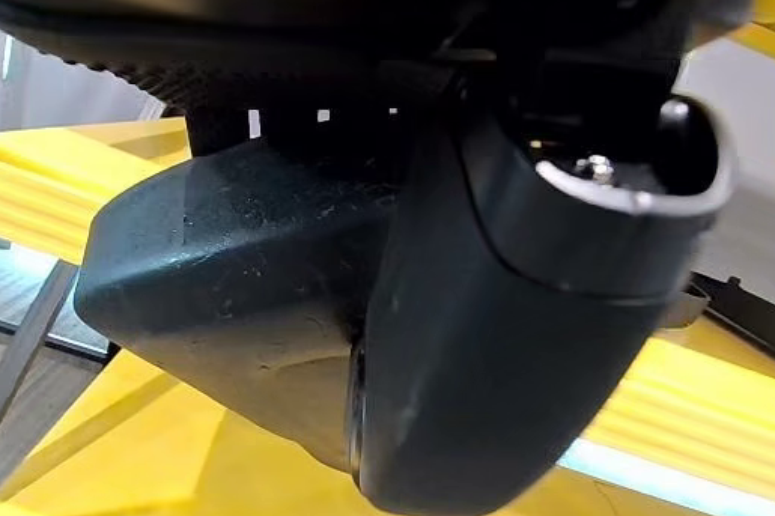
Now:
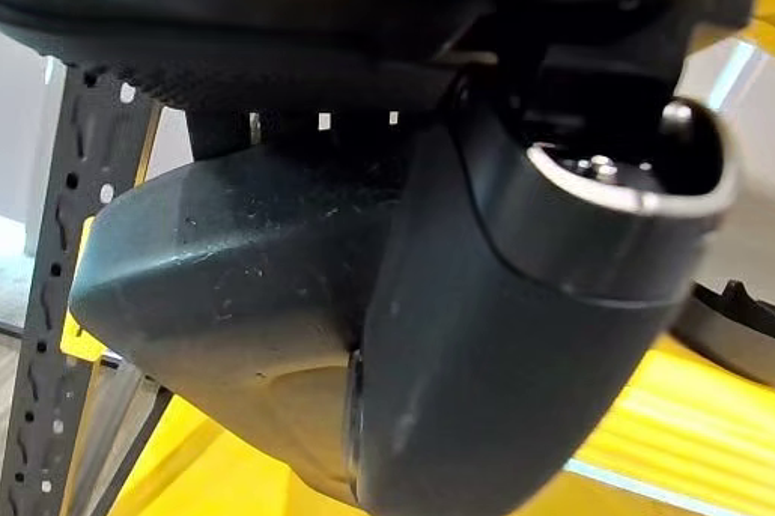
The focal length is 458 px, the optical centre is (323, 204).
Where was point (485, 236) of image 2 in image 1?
on the gripper
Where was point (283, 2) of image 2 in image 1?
on the gripper
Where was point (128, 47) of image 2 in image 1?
on the gripper
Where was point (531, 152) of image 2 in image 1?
moved
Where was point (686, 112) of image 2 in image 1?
on the gripper
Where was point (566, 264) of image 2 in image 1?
on the gripper
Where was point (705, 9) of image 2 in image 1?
on the gripper
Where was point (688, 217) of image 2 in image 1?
on the gripper
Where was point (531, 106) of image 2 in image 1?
on the gripper
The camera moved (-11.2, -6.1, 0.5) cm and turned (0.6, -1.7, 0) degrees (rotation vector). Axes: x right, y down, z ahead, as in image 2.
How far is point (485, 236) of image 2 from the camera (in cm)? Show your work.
In image 1: it moves with the camera, so can't triangulate
Estimated depth ≈ 6.0 cm
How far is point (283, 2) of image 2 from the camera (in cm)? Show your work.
In image 1: it moves with the camera, so can't triangulate
Estimated depth ≈ 5.5 cm
